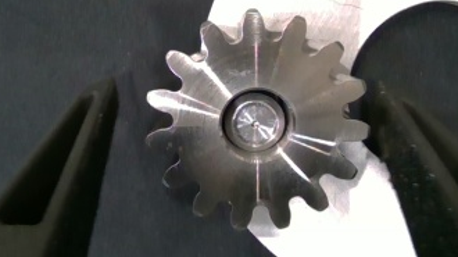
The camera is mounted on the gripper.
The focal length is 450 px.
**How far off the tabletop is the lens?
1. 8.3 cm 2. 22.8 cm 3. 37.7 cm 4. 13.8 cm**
4

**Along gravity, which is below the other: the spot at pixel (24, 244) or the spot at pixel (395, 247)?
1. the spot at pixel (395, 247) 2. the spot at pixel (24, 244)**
1

